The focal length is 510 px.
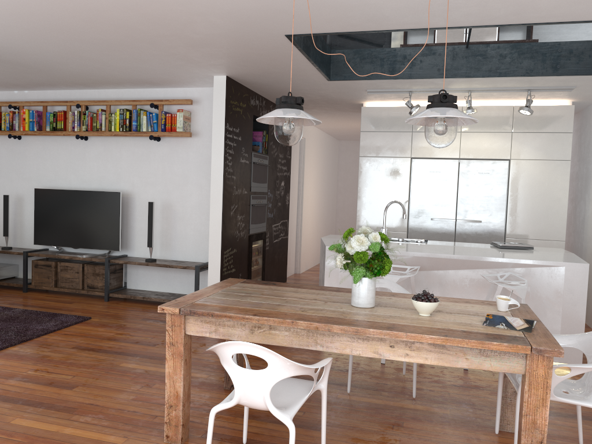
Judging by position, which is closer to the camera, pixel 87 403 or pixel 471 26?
pixel 87 403

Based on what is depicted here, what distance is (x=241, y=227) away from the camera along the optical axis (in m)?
5.84

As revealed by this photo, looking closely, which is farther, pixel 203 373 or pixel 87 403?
pixel 203 373

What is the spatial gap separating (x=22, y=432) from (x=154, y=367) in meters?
1.15

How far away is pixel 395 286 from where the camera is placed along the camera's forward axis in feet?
12.7

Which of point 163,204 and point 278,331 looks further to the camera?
point 163,204

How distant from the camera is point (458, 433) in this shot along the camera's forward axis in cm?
294

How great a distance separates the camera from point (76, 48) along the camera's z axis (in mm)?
4401

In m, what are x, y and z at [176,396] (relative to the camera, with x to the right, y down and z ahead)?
(-0.63, 0.91, 2.67)

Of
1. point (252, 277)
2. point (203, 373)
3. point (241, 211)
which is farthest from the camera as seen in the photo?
point (252, 277)

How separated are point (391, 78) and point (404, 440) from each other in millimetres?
3471

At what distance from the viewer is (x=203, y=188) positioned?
19.5 ft

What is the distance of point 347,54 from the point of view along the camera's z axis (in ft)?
17.0

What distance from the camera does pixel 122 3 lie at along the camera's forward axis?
3.28m

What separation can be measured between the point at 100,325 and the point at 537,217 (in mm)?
4871

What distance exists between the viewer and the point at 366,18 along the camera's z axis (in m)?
3.37

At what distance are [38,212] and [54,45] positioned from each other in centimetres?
270

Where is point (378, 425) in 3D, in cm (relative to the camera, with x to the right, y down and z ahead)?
(49, 119, 300)

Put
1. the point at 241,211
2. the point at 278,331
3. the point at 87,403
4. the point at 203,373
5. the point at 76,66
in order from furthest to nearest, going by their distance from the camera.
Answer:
the point at 241,211, the point at 76,66, the point at 203,373, the point at 87,403, the point at 278,331

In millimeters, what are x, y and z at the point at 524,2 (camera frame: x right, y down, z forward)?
(1336, -1285, 2996)

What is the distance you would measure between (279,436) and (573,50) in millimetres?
4179

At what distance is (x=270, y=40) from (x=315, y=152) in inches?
204

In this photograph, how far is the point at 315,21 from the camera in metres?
3.48
